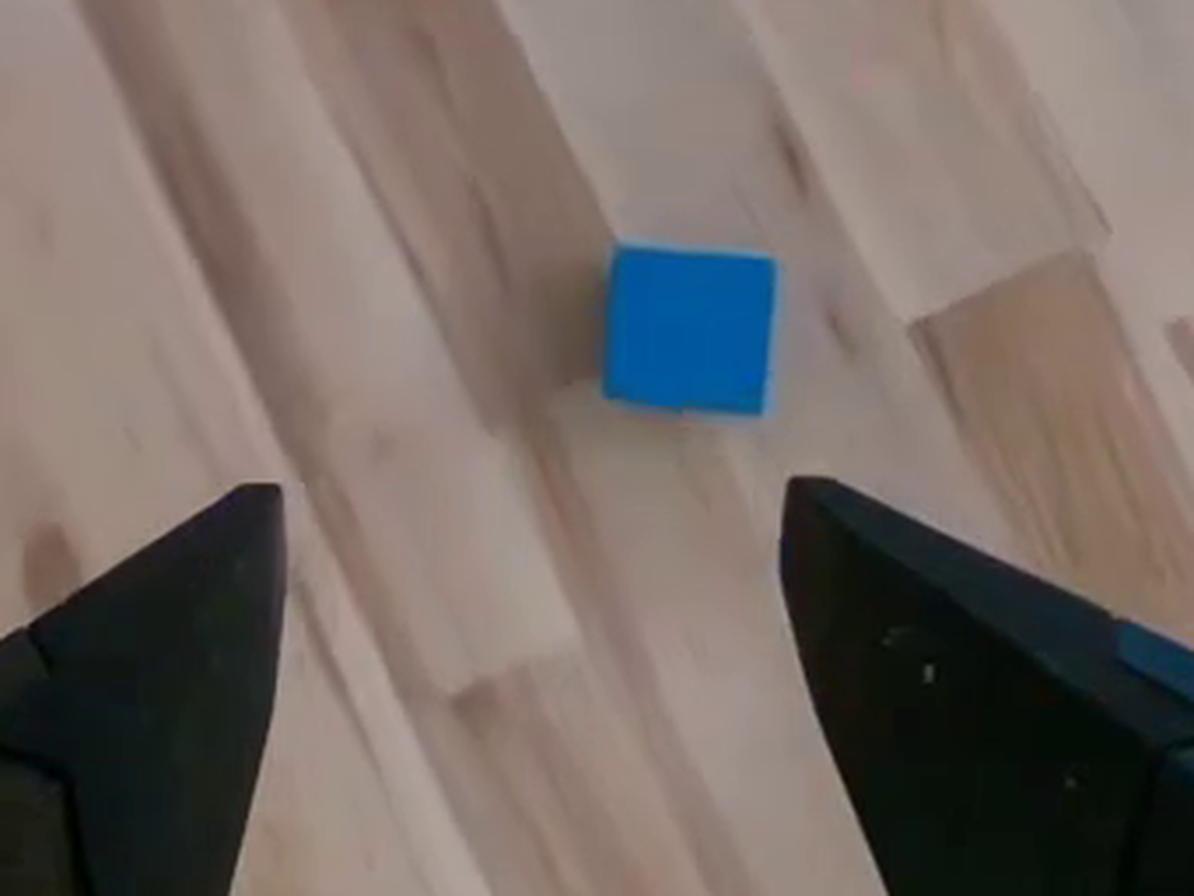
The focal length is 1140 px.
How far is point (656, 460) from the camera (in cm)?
24.2
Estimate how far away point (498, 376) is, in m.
0.248
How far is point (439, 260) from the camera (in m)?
0.251
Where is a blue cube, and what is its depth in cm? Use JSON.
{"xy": [691, 295], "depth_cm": 21.4}
